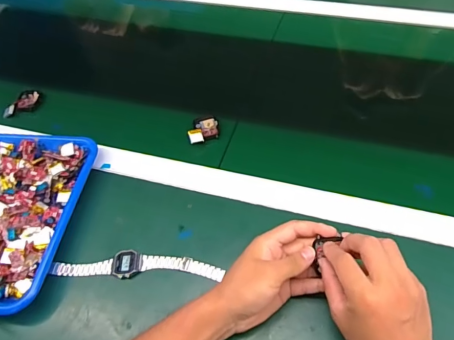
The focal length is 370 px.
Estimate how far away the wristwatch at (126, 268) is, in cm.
45.3
